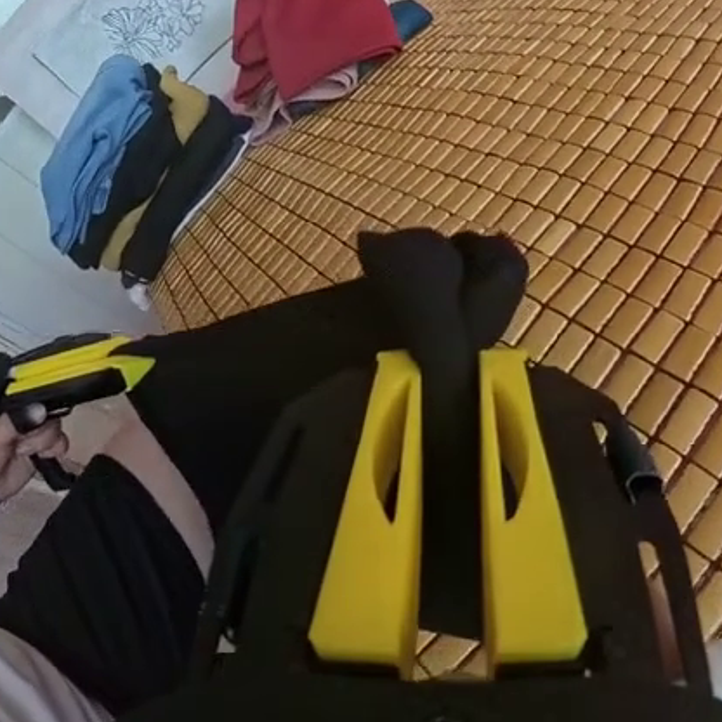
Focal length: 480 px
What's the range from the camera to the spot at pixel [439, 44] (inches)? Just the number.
23.3
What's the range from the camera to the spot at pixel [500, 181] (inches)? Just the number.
15.6
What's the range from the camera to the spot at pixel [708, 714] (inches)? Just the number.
1.5
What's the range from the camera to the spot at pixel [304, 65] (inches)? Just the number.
24.0
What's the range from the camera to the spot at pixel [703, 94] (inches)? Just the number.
12.1
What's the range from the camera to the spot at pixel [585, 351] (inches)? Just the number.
11.2
